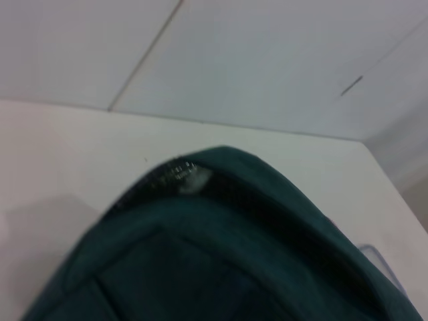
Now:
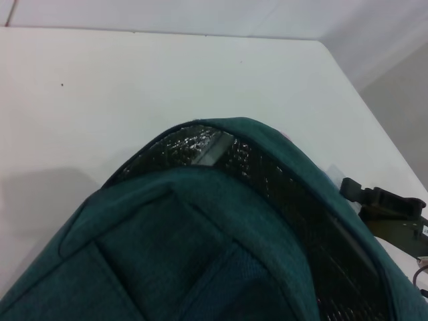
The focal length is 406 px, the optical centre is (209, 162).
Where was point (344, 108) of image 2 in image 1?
[388, 205]
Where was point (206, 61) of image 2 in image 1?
[261, 150]
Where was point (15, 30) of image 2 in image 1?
[115, 114]
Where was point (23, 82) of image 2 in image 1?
[118, 154]
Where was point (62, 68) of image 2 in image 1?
[147, 146]
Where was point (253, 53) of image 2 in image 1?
[302, 147]
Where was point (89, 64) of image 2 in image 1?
[167, 145]
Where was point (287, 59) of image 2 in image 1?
[333, 155]
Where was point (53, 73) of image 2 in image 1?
[140, 150]
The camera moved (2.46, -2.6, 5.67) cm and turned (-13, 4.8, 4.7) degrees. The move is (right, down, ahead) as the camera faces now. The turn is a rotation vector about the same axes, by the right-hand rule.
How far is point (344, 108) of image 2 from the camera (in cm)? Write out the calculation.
Match in image 1: (388, 205)
Lens distortion: small
With the camera's turn undone = (388, 205) rotated by (13, -4.8, -4.7) degrees = (349, 100)
Shift in y = 100 - 108 = -8 px, too small to triangulate
Depth by eye ≈ 78.1 cm
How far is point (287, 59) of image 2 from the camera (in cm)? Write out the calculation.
Match in image 1: (333, 155)
Lens distortion: small
With the camera's turn undone = (333, 155) rotated by (13, -4.8, -4.7) degrees = (295, 53)
Shift in x = 295 - 287 = 8 px, too small to triangulate
Depth by eye ≈ 73.2 cm
